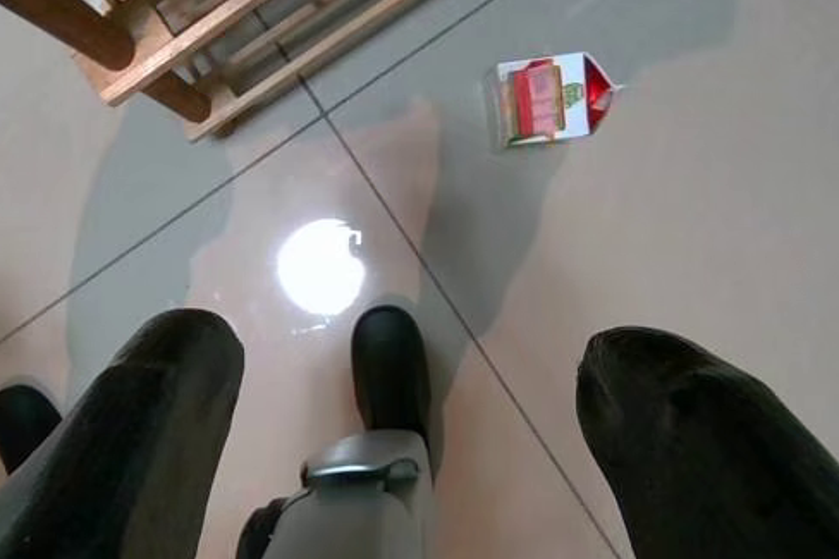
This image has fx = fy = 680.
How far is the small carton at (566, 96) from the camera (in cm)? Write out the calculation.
Actual span ≈ 10.6 cm
Endpoints: (494, 105), (617, 90)
Apparent span = √((617 − 494)² + (105 − 90)²) = 124 px
Distance from the camera = focal length × actual span / apparent span = 680 × 10.6 / 124 = 58.1 cm
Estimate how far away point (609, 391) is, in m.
0.092
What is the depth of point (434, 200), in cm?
64.5
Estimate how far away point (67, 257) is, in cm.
68.7
